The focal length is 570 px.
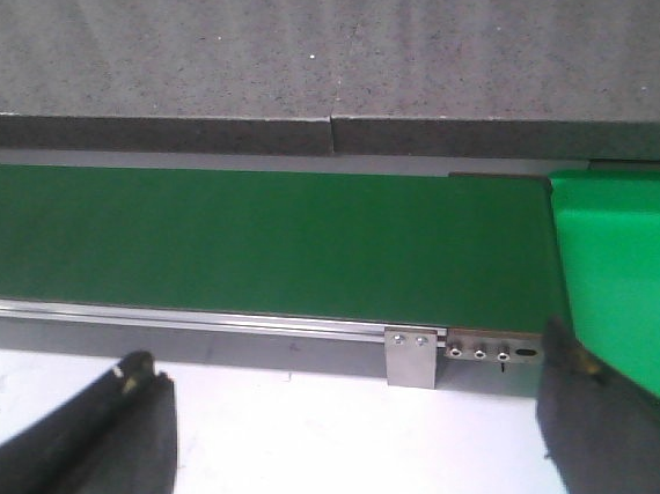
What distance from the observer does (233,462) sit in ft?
1.261

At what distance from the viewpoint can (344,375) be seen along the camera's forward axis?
0.422 meters

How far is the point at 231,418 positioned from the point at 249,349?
0.186 feet

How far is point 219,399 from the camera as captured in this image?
41.8 centimetres

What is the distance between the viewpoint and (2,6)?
0.743 meters

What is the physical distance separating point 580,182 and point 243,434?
0.348 metres

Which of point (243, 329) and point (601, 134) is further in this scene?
point (601, 134)

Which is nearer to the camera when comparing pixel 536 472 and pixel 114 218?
pixel 536 472

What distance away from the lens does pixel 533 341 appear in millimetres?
349

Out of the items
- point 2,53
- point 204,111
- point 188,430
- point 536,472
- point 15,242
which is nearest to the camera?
point 536,472

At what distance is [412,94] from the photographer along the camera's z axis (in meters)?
0.503

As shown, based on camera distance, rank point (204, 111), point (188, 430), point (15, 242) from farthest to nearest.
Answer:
point (204, 111), point (15, 242), point (188, 430)

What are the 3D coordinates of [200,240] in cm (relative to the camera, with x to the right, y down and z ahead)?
(-9.7, -0.5, 43.3)

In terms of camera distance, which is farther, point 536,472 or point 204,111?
point 204,111

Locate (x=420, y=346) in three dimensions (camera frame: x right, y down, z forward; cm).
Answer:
(5.9, 6.4, 37.0)

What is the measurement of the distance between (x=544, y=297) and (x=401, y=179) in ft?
0.488

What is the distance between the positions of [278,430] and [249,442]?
21 millimetres

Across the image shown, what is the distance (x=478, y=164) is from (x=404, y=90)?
0.094 meters

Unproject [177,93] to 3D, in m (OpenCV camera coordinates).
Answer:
(-0.144, -0.146, 0.541)

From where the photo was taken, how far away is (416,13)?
24.47 inches

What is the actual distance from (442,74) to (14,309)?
400 millimetres

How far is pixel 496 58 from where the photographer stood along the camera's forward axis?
1.754 feet

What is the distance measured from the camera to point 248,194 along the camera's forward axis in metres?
0.463
